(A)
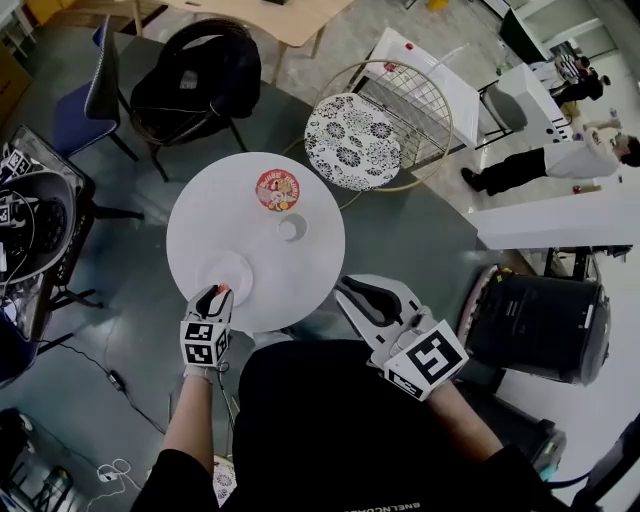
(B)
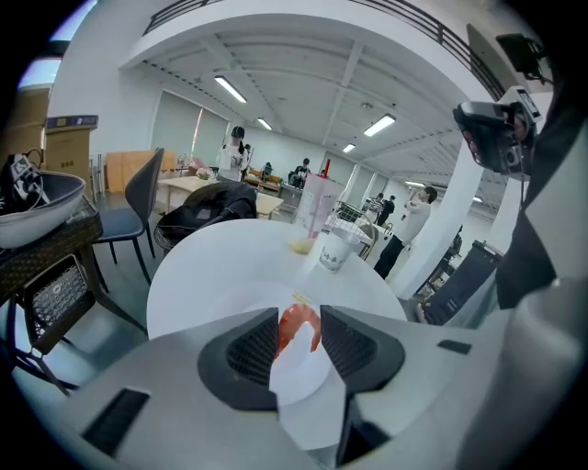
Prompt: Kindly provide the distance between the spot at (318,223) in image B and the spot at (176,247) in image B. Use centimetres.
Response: around 28.6 cm

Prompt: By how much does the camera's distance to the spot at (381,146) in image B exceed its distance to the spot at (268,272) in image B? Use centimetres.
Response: around 296.0 cm

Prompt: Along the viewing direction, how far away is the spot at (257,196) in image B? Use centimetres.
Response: around 156.8 cm

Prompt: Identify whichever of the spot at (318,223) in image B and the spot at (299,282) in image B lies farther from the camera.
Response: the spot at (318,223) in image B

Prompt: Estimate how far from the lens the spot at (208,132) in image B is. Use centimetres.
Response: around 345.9 cm

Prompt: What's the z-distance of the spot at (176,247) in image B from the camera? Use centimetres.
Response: around 20.8 cm

